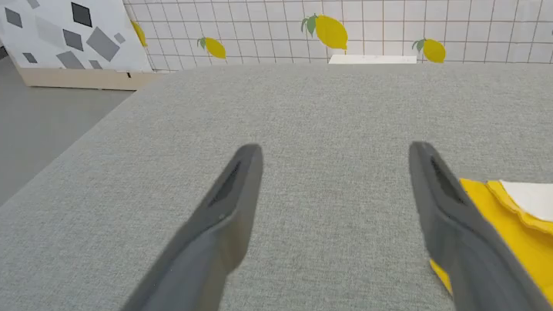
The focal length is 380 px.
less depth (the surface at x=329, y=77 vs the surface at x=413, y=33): The surface at x=329, y=77.
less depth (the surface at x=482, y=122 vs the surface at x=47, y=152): The surface at x=482, y=122.
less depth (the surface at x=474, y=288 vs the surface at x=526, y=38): The surface at x=474, y=288.
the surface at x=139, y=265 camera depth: 25 centimeters.
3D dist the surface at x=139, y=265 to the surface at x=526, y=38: 90 centimeters.
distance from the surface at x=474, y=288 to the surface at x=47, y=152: 121 centimeters.
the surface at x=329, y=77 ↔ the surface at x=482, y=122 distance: 18 centimeters.
